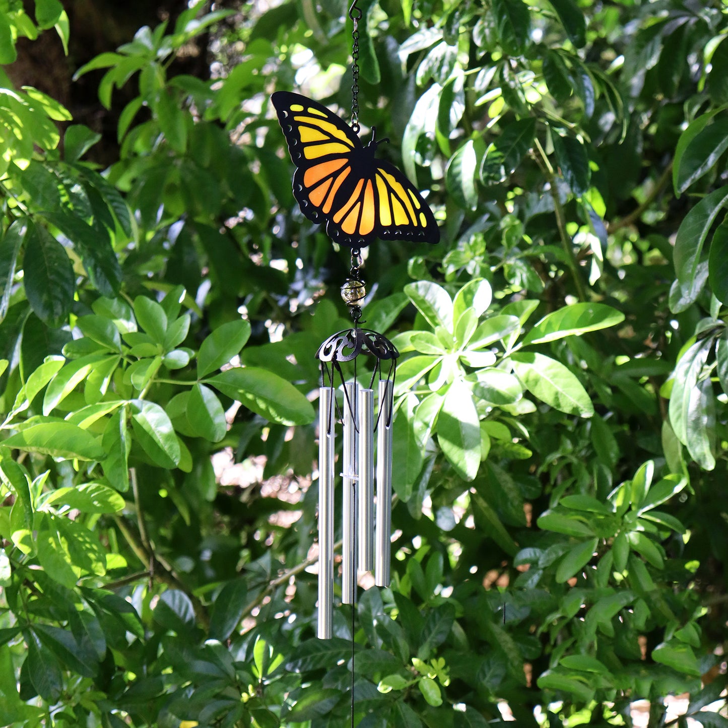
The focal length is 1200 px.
From end to end, how long is the long chime tube seen at column 327, row 509? In cm, please. 24 cm
Tell which of the green leaf seen at column 265, row 394 and the butterfly ornament seen at column 348, row 178 is physically bigger. the butterfly ornament
Actual length of the scrollwork metal cap, please. In cm, please. 7 cm
